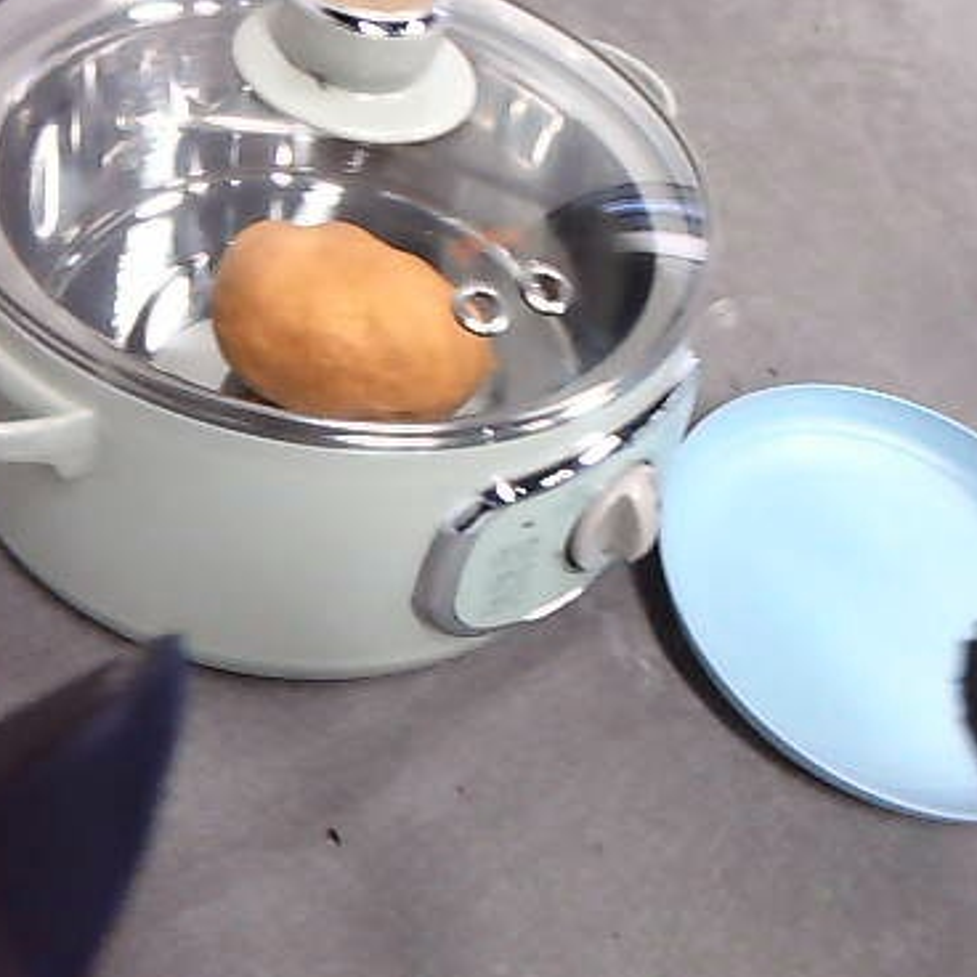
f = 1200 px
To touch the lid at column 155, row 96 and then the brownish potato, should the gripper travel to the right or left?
Right
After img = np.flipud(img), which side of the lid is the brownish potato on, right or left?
Right
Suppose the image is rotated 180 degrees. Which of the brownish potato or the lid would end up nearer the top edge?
The brownish potato
